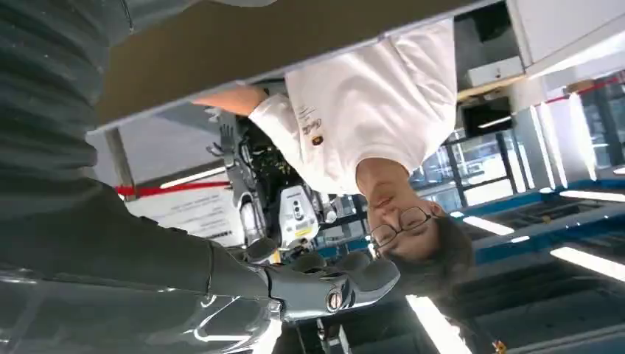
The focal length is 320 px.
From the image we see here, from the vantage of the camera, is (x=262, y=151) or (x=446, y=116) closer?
(x=446, y=116)

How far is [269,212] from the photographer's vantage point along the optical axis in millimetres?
2140

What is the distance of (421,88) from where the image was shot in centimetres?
75.7

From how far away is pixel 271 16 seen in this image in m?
0.237

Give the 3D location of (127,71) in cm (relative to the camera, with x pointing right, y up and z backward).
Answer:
(-14.8, 8.7, -25.3)

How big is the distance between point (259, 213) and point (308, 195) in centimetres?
34.6

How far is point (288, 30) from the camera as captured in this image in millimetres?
227

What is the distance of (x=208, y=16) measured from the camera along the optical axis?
0.253m

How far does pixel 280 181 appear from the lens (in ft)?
7.206

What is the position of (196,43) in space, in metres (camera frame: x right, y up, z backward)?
(-0.090, 0.106, -0.246)

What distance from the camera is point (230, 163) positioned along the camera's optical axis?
2110mm

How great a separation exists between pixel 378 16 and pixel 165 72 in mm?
161

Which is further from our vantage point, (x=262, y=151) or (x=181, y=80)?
(x=262, y=151)

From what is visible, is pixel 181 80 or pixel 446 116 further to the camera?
pixel 446 116

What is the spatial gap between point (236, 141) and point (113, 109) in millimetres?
1930

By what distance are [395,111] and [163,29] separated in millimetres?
631

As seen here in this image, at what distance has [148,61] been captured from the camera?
0.824 ft
